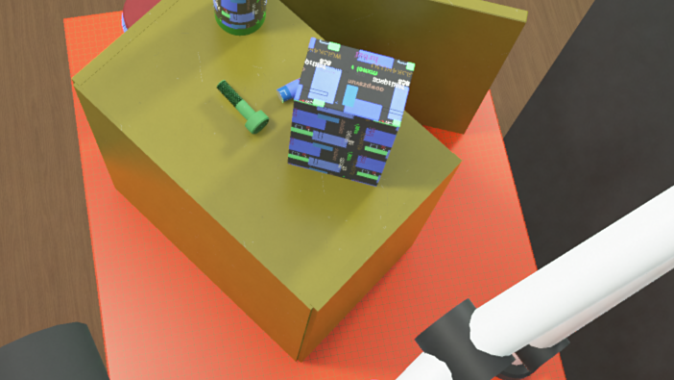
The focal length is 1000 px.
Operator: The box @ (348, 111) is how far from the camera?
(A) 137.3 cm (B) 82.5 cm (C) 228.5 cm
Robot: B
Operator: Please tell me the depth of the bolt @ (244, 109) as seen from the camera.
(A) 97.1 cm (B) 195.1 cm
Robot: A
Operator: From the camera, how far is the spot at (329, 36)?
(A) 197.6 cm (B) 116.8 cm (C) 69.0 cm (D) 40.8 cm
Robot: B
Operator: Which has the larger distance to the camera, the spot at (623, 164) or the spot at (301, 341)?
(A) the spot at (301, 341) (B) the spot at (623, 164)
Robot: B
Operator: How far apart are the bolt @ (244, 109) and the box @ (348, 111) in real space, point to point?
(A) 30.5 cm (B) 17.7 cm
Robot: B
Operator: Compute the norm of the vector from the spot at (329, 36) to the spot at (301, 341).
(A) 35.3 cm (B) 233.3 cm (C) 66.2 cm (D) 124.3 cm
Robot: A
